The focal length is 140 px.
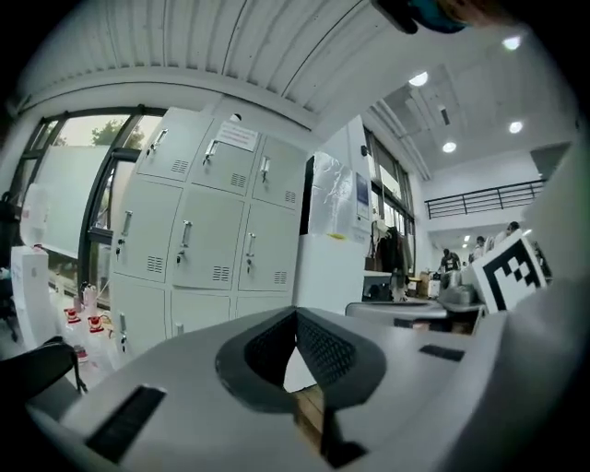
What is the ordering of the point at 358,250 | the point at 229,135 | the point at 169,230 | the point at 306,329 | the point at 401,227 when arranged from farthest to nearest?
1. the point at 401,227
2. the point at 358,250
3. the point at 229,135
4. the point at 169,230
5. the point at 306,329

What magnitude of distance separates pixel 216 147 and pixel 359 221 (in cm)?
177.3

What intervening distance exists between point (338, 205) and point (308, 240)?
428 millimetres

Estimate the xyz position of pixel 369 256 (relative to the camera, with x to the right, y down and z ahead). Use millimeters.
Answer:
(1102, 295, 1922)

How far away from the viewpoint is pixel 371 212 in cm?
200.0

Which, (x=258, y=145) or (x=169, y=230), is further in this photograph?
(x=258, y=145)

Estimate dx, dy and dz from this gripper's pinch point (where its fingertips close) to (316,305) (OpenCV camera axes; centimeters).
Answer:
(12.3, 36.9, 68.8)

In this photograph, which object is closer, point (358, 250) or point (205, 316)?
point (205, 316)

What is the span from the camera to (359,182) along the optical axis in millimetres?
1931

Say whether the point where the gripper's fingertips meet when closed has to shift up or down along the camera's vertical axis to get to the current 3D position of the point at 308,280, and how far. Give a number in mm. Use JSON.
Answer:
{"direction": "down", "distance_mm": 203}

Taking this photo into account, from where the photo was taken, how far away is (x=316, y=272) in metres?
0.804

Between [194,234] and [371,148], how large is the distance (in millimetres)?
4594

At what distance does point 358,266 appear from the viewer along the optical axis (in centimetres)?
99.2

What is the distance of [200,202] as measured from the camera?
21.88 inches

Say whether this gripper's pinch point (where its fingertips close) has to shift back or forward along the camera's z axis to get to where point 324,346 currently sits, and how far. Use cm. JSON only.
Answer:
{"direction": "back", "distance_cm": 4.0}

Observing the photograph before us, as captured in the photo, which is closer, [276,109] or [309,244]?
[309,244]

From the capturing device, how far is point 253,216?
679 mm

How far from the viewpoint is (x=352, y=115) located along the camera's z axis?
1199 millimetres

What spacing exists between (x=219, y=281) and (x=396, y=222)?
4.560 metres

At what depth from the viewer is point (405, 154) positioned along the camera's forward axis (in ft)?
13.537

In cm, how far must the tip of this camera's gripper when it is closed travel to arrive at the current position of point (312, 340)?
3.3

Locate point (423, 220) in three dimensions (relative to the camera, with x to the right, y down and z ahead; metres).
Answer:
(5.138, -0.651, 4.390)

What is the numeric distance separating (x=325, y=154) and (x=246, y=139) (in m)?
0.659

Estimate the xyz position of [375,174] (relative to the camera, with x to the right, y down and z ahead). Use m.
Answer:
(2.088, -1.623, 3.146)

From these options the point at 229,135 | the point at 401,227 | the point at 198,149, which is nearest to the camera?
the point at 198,149

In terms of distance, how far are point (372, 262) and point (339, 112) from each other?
1.999 metres

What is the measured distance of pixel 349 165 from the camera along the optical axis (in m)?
1.953
